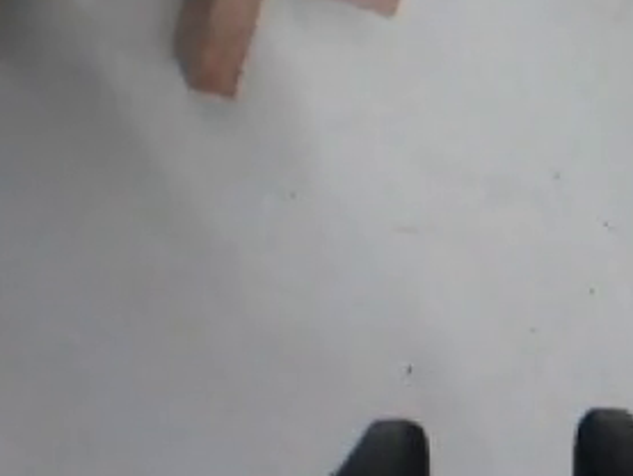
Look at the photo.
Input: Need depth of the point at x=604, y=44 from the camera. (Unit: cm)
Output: 19.7
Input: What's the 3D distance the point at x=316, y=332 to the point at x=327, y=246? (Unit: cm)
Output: 1.7
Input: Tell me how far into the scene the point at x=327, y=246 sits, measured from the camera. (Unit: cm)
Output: 19.8
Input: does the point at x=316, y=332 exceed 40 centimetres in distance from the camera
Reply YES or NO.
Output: NO
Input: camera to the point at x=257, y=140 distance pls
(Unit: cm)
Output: 18.9
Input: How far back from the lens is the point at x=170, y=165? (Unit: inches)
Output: 7.4
